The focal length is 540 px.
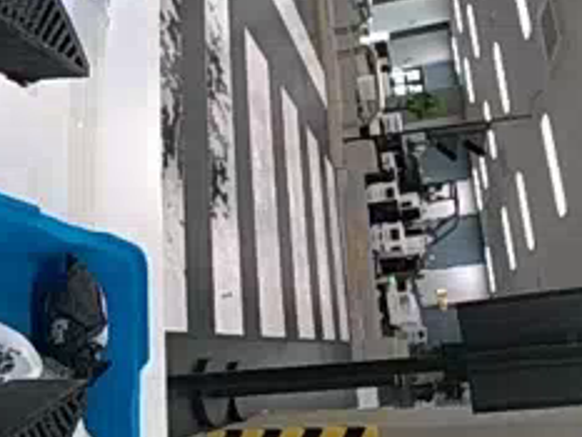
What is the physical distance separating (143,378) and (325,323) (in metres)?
4.780

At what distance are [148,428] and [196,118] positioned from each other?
2412mm

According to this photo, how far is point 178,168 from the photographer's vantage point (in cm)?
261.8

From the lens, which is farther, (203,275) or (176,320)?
(203,275)

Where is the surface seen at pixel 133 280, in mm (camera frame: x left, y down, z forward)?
(160, 63, 547)

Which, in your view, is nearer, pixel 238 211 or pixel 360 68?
pixel 238 211

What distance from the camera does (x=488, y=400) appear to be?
1.649 meters

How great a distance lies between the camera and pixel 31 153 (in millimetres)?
530

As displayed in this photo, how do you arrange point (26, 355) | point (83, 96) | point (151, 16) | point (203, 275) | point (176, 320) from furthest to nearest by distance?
1. point (203, 275)
2. point (176, 320)
3. point (151, 16)
4. point (83, 96)
5. point (26, 355)

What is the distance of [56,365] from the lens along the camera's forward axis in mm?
467

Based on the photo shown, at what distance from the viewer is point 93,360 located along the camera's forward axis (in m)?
0.484

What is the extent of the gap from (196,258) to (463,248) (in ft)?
20.549

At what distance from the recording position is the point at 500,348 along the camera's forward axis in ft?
5.249

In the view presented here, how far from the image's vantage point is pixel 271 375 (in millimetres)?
1738

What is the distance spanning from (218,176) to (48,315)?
2.648 metres

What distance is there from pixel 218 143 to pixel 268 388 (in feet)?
5.767

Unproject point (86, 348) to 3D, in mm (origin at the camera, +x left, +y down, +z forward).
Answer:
(185, 117, 484)

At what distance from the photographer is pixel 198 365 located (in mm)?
2543

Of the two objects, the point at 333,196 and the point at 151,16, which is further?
the point at 333,196

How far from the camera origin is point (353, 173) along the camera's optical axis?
7.638m

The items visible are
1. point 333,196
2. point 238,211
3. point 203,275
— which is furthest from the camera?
point 333,196

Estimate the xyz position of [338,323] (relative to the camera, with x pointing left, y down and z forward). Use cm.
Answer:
(-52.5, 117.3, 605.6)

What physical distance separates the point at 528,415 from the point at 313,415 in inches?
38.50
